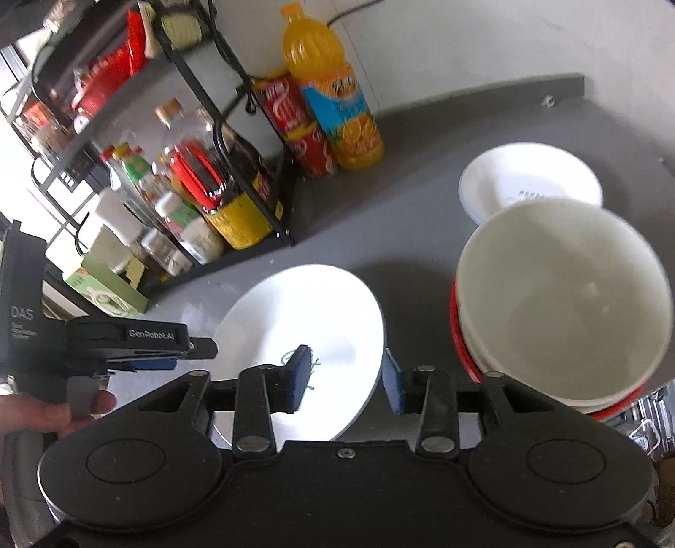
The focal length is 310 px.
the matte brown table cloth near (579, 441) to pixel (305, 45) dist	No matte brown table cloth in view.
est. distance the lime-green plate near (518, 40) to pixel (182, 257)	No lime-green plate in this image.
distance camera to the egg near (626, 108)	Not in the image.
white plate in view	Yes.
